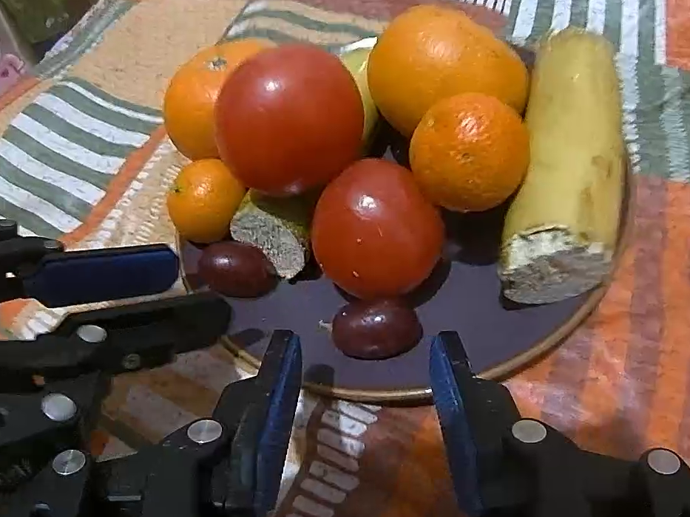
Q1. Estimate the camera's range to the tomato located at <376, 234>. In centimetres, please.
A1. 13.8

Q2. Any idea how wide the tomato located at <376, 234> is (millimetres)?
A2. 40

